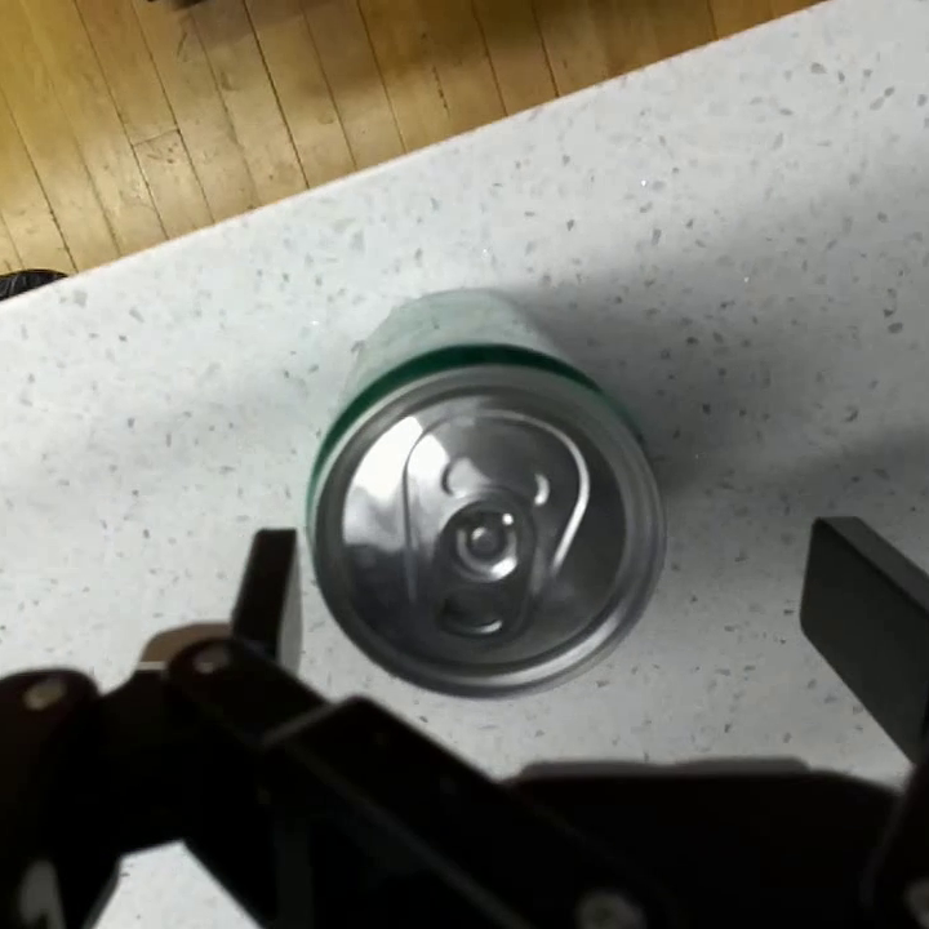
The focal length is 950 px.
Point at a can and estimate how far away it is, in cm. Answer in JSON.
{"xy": [485, 524], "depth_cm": 14.9}
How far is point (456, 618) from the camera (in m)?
0.152
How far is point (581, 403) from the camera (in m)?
0.146
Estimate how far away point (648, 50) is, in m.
1.006
